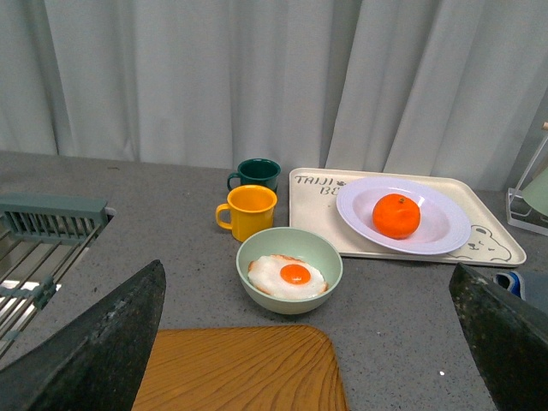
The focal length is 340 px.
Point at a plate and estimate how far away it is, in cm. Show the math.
Position in the image: (442, 233)
Edges: (338, 194), (468, 237)
Size in the image = √((468 - 338)² + (237 - 194)²) = 137 px
True size ≈ 22.6 cm
Distance from the camera = focal length × true size / size in the image = 340 × 22.6 / 137 = 56.1 cm
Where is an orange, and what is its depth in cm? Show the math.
Position in the image: (396, 214)
Edges: (375, 205), (417, 226)
Size in the image = √((417 - 375)² + (226 - 205)²) = 47 px
True size ≈ 7.3 cm
Distance from the camera = focal length × true size / size in the image = 340 × 7.3 / 47 = 52.8 cm
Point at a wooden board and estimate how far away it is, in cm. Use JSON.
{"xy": [278, 367], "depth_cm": 35.9}
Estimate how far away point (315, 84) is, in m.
0.639
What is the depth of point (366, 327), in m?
0.422
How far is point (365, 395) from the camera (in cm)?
34.8
